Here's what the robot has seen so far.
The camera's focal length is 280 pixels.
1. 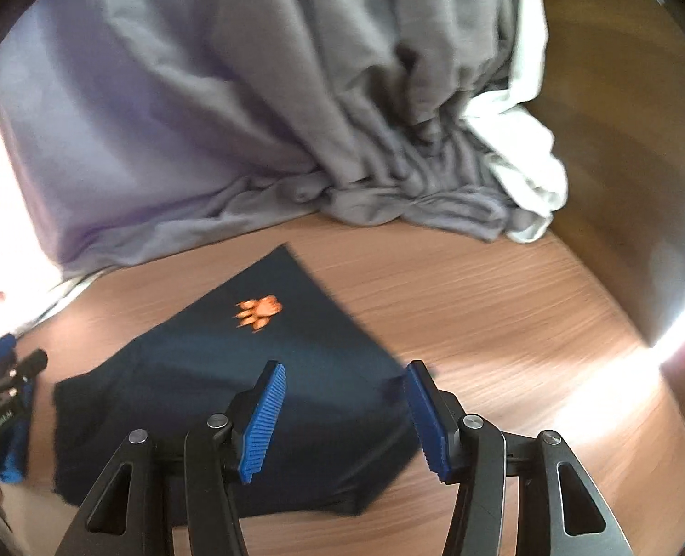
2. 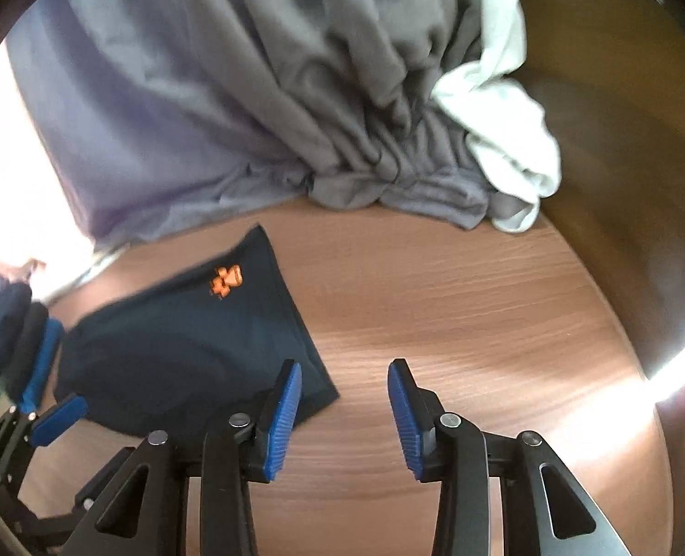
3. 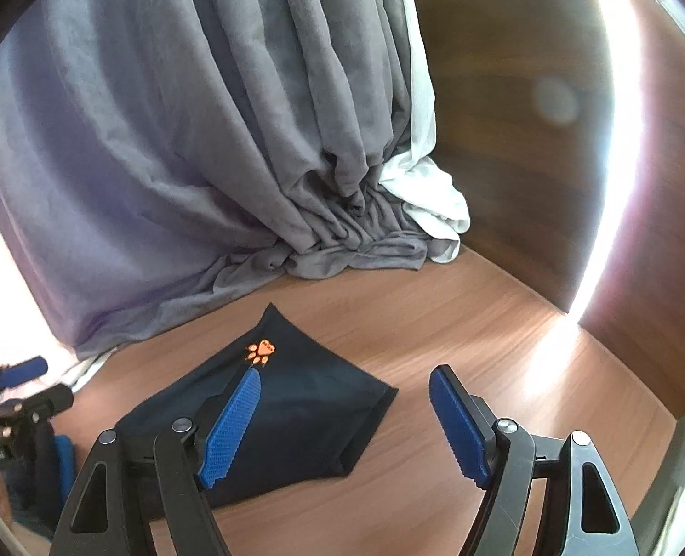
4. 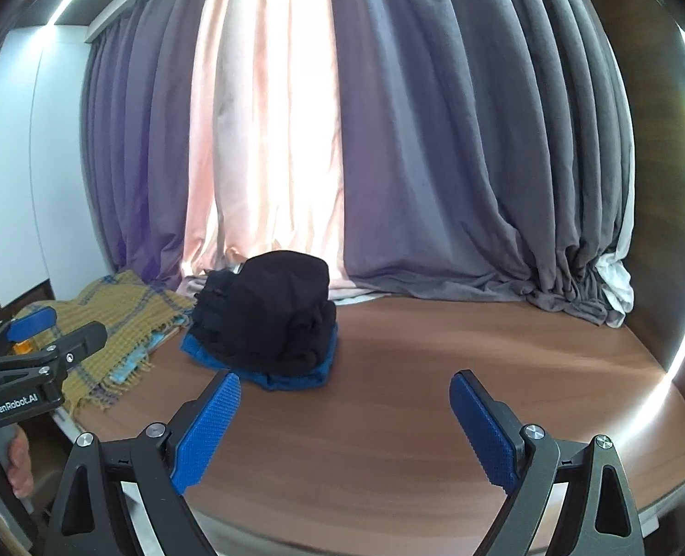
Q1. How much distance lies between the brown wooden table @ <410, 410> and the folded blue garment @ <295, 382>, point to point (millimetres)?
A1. approx. 194 mm

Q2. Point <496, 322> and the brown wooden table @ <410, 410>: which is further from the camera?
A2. point <496, 322>

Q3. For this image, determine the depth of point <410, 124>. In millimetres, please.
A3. approx. 538 mm

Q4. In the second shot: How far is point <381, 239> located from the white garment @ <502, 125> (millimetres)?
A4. approx. 185 mm

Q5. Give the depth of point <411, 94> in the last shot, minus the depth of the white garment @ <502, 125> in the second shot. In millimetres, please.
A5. 296 mm

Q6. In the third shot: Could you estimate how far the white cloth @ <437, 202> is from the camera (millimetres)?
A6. approx. 416 mm

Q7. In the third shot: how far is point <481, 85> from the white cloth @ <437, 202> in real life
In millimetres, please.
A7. approx. 201 mm

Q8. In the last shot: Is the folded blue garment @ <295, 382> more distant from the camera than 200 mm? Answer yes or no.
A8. yes

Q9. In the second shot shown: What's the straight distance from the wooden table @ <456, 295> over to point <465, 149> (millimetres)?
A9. approx. 165 mm

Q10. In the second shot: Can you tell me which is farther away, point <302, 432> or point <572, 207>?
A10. point <572, 207>

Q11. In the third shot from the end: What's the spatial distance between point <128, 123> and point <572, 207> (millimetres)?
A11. approx. 601 mm

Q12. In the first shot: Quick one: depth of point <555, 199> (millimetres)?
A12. approx. 261 mm

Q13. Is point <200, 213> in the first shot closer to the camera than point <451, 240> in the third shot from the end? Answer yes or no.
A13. no

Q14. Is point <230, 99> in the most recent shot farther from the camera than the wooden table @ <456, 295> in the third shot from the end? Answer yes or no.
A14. yes

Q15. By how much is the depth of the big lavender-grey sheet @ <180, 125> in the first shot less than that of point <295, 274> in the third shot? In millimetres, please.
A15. 212 mm

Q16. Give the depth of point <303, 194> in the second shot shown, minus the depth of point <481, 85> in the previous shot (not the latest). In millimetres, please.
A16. 126 mm

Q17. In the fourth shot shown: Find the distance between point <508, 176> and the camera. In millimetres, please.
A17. approx. 543 mm

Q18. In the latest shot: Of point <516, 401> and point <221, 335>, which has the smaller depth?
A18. point <516, 401>

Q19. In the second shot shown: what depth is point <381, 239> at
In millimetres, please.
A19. approx. 303 mm

